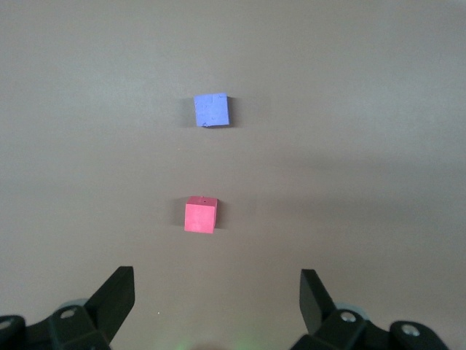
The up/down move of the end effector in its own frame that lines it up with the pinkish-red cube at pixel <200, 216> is 5.2 centimetres down.
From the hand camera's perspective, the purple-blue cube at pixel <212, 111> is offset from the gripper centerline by 15.6 centimetres up.
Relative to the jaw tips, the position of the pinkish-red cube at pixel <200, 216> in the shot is higher.
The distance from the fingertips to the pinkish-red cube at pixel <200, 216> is 41.8 centimetres.
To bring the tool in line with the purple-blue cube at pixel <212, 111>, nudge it left.
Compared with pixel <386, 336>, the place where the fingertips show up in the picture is higher.
